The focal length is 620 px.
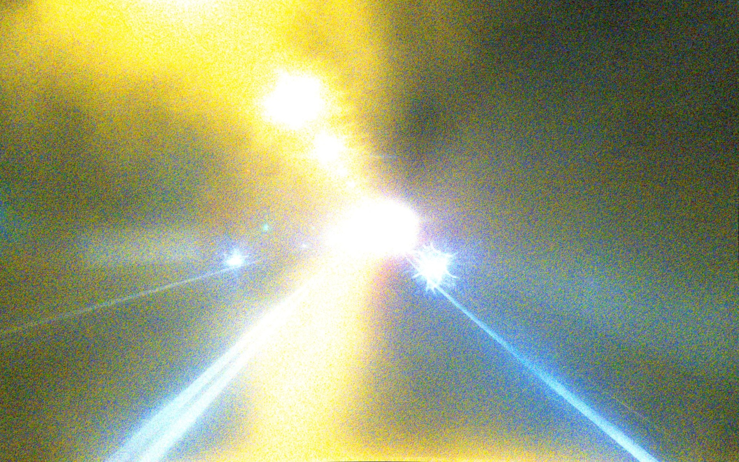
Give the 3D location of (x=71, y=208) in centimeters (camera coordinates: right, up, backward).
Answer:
(-952, 54, -1943)

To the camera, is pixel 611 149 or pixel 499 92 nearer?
pixel 611 149

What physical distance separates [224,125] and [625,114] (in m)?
15.2

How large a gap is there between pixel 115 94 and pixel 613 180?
43.2 feet

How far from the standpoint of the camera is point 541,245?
13.2 m

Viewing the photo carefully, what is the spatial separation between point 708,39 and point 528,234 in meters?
8.21

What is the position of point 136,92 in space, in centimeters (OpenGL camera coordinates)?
(-632, 338, -1639)

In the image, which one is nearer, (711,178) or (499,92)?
(711,178)

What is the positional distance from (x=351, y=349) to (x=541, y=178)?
6618 millimetres

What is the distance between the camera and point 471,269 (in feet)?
70.3

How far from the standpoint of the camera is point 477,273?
64.7 ft

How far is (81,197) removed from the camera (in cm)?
1997

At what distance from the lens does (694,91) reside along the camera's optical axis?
6.86 metres

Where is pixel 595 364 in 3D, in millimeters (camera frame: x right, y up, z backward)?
(2312, -1368, -6531)

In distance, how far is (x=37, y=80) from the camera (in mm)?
14994

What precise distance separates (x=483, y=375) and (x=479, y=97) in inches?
424

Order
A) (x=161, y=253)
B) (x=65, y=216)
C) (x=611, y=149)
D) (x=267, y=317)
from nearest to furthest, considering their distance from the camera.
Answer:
1. (x=611, y=149)
2. (x=267, y=317)
3. (x=65, y=216)
4. (x=161, y=253)

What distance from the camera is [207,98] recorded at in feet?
57.9

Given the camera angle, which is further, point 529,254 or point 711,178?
point 529,254

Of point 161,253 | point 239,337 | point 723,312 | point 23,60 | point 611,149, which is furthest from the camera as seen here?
point 161,253

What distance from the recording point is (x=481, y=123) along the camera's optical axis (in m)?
17.6

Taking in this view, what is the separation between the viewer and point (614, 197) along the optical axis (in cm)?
928

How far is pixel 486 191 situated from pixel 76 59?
39.3ft
